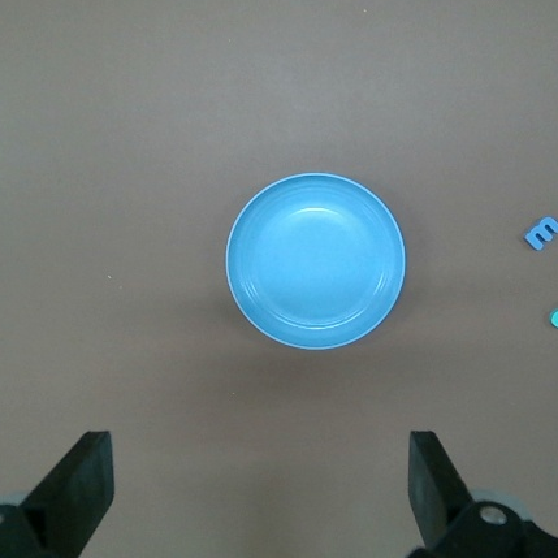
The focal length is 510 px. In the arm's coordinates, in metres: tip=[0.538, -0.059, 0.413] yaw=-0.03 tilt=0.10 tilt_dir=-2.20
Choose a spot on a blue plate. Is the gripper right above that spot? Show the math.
Blue plate: pixel (316, 262)
Where the gripper would land: (304, 245)
Error right in the image ≈ 0.014 m
Error up in the image ≈ -0.019 m
Image right, in the arm's axes = (cos(yaw), sin(yaw)) = (cos(-0.03), sin(-0.03)) = (1.000, -0.030)
Image up, in the arm's axes = (-sin(yaw), cos(yaw)) = (0.030, 1.000)
Move = error right × image right + error up × image up = 0.014 × (1.000, -0.030) + (-0.019) × (0.030, 1.000) = (0.013, -0.019) m
Goal = tip + move = (0.538, -0.059) + (0.013, -0.019) = (0.551, -0.078) m
Distance to move = √(0.013² + (-0.019)²) = 0.023 m
Lined up (within 0.02 m)? 0.023 ≥ 0.02, so no
